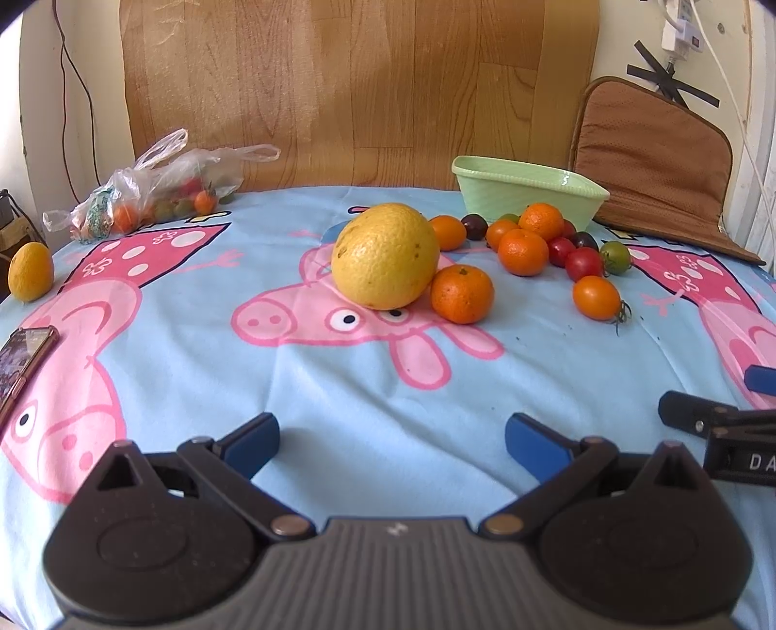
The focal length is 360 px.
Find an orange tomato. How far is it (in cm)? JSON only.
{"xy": [597, 297], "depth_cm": 20.3}
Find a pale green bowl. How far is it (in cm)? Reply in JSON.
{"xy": [529, 194], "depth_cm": 31.3}
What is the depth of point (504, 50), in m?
0.363
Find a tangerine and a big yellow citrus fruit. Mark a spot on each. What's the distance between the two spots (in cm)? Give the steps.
Tangerine: at (462, 293), depth ≈ 19.3 cm
Big yellow citrus fruit: at (386, 257), depth ≈ 18.2 cm
Difference across the image ≈ 4.4 cm
Depth difference = 19.3 - 18.2 = 1.1 cm
Straight-line distance = √(difference across the image² + depth difference²) = √(4.4² + 1.1²) = 4.5 cm
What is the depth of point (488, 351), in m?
0.187
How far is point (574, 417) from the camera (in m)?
0.152
